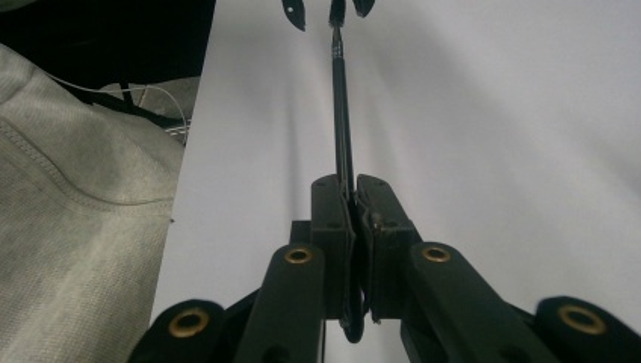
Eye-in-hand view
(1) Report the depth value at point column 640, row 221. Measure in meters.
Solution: roughly 0.150 m
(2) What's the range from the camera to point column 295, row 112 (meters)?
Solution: roughly 0.237 m
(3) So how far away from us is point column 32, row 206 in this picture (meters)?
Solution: roughly 0.197 m
